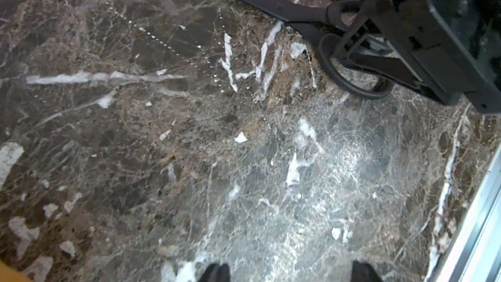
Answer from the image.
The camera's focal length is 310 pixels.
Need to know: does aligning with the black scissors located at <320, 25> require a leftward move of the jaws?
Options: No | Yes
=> No
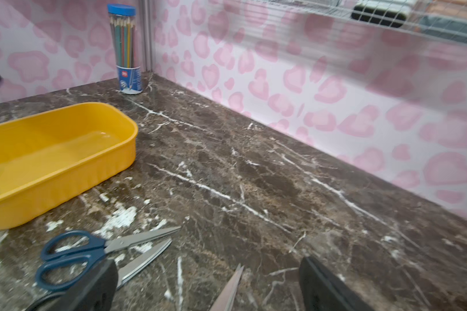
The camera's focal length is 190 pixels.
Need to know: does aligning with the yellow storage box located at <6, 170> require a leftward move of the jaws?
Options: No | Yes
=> Yes
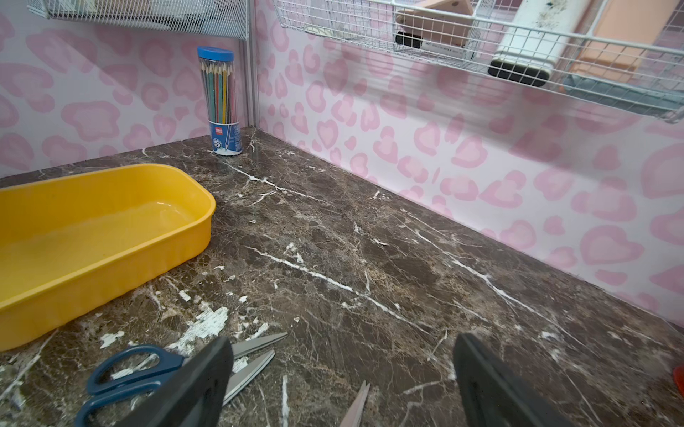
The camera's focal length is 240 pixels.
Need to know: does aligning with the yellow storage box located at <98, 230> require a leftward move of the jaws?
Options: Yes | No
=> Yes
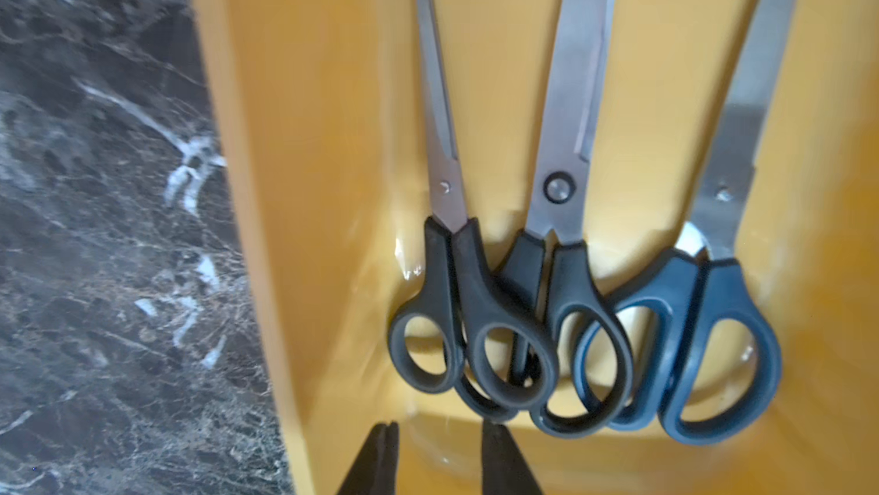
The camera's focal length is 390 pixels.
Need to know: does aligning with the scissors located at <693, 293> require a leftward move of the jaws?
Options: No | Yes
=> No
